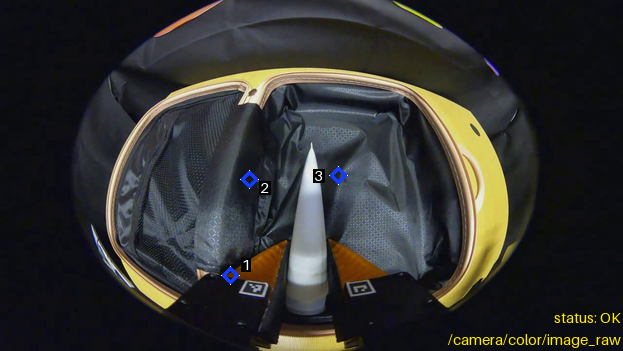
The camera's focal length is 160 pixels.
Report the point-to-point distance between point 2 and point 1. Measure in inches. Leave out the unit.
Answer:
3.4
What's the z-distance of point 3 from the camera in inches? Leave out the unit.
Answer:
6.6
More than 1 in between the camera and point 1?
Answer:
yes
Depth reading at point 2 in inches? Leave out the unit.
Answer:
4.7
